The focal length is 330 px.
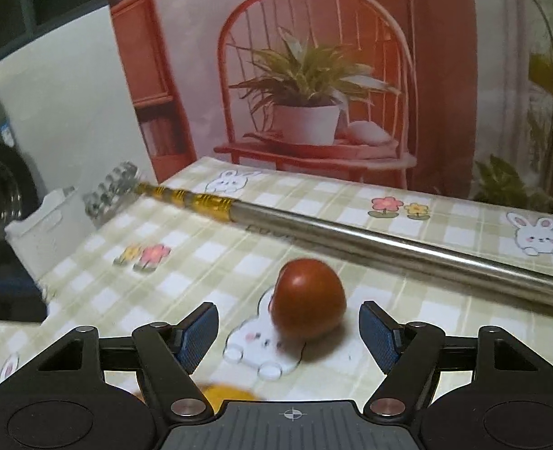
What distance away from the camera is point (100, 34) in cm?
104.0

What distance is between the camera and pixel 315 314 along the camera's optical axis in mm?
243

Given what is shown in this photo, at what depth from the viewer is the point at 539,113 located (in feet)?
1.367

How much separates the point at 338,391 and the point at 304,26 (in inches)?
22.79

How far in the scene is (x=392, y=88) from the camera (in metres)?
0.540

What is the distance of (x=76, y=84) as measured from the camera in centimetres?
112.9

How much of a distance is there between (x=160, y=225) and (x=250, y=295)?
21.3 centimetres

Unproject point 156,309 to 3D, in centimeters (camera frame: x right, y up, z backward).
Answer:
(-12.5, -8.8, -33.0)

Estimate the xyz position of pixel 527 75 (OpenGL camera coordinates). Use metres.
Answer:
(0.404, 0.245, -0.396)

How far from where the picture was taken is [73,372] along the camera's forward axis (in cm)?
6.4

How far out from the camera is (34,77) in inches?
41.75

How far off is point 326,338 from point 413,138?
0.452m

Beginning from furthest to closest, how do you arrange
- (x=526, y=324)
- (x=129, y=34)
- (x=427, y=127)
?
(x=129, y=34)
(x=427, y=127)
(x=526, y=324)

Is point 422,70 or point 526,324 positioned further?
point 422,70

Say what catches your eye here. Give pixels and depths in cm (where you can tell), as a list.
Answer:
- blurred orange (223,393)
- red apple (308,298): 24.4 cm
- long telescopic fruit-picker pole (418,251): 29.6 cm
- white crate (51,224): 101.4 cm

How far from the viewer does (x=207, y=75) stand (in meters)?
0.698

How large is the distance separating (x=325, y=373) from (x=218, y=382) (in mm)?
85

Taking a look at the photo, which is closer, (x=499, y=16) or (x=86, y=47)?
(x=499, y=16)
